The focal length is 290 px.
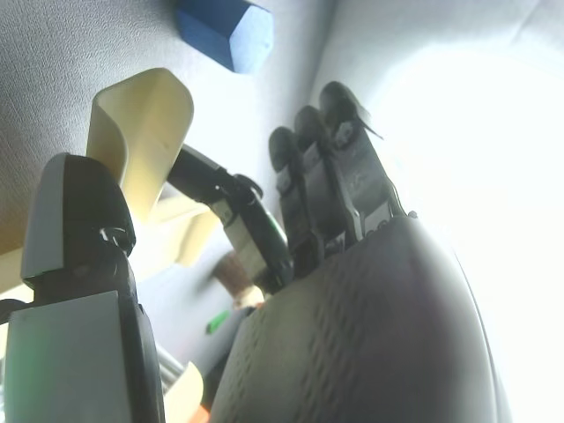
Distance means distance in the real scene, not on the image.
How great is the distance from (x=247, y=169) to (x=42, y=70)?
0.17 metres

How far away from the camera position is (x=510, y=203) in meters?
0.25

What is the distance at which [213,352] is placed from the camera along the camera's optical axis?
0.61 metres

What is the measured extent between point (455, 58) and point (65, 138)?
0.802 ft

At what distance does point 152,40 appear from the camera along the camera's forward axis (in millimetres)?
135

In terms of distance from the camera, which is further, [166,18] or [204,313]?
[204,313]

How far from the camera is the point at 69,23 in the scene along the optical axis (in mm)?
105

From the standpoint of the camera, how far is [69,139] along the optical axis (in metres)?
0.13

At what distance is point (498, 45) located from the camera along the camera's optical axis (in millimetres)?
185

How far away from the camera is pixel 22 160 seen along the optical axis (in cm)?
11.8

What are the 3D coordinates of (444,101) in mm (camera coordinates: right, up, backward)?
(114, 99, -231)

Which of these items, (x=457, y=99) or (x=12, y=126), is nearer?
(x=12, y=126)

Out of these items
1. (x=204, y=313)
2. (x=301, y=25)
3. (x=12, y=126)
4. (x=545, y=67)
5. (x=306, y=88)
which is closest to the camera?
(x=12, y=126)

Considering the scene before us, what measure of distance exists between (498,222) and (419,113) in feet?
0.42

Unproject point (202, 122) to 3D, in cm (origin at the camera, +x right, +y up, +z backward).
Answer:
(-6.6, 6.8, -19.1)

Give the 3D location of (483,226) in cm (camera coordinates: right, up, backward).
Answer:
(17.8, -0.2, -28.4)

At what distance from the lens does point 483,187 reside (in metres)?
0.26

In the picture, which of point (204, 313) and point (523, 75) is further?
point (204, 313)

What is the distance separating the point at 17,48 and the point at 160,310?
0.26 m

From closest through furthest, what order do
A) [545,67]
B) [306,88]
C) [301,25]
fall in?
[545,67], [301,25], [306,88]

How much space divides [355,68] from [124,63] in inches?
7.46

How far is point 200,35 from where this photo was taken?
0.13 metres

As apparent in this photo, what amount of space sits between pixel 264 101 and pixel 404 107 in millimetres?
121
